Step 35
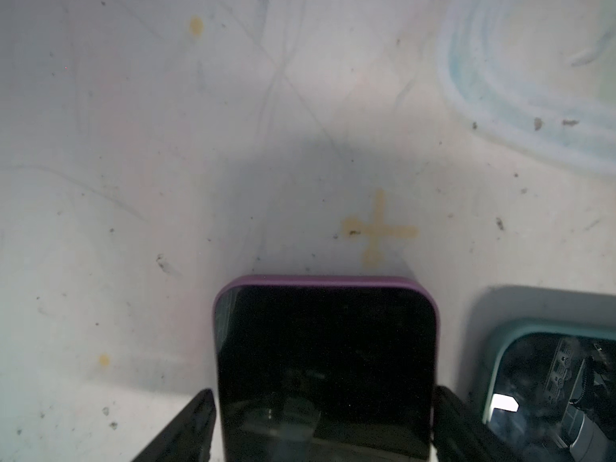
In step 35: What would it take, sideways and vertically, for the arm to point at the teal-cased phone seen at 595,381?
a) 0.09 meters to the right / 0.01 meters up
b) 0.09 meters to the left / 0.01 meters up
a)
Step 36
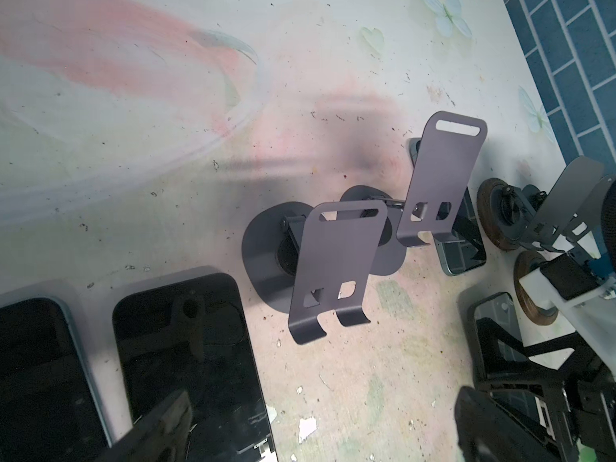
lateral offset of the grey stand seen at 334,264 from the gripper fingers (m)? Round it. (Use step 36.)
0.01 meters to the right
